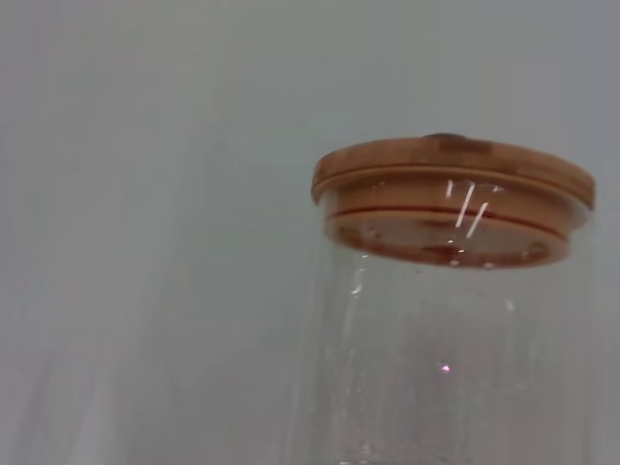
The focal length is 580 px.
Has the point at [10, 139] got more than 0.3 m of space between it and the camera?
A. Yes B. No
A. Yes
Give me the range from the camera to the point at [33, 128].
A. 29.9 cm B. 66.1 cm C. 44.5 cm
C. 44.5 cm
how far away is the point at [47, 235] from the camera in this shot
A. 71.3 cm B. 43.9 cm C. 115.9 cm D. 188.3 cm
B. 43.9 cm
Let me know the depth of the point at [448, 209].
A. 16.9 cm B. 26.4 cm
B. 26.4 cm
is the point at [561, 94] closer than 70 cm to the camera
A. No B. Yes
B. Yes
